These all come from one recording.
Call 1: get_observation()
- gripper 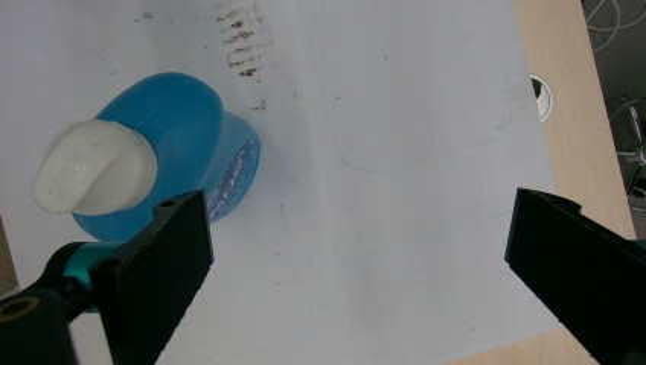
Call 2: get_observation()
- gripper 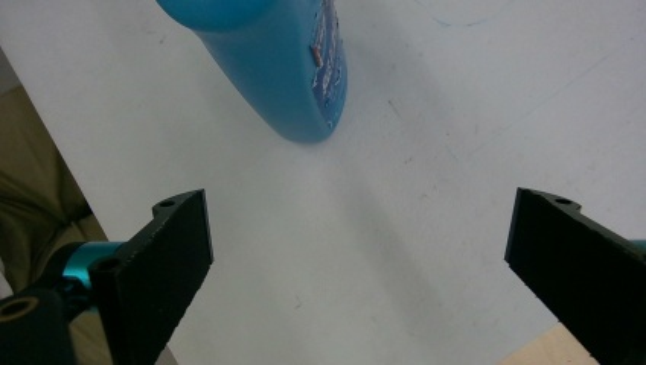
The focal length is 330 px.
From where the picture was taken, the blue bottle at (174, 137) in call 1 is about 0.137 m away.
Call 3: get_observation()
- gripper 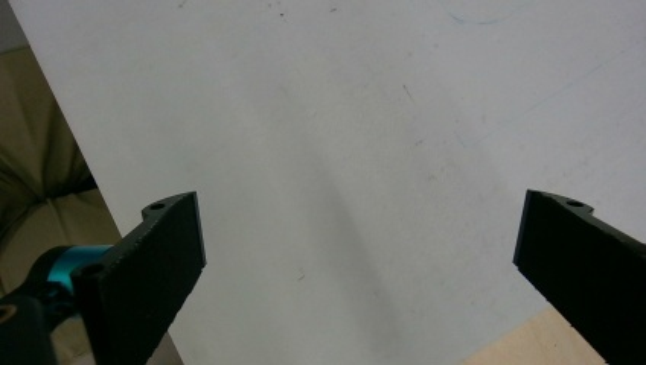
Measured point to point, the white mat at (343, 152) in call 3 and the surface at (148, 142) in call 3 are 0.149 m apart.
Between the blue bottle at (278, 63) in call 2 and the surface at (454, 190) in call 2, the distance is 0.163 m.
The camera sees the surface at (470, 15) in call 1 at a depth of 0.317 m.
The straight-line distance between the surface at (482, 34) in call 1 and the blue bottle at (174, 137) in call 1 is 0.308 m.
